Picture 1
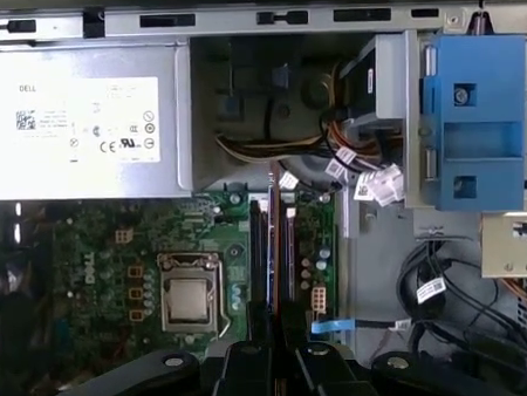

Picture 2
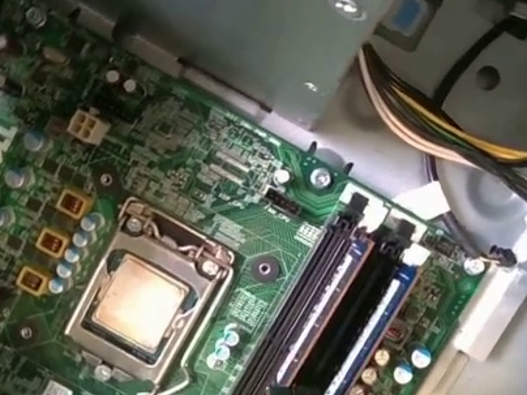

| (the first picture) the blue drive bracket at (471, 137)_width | 47 millimetres |
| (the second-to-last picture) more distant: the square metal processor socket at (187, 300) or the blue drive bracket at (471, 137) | the square metal processor socket |
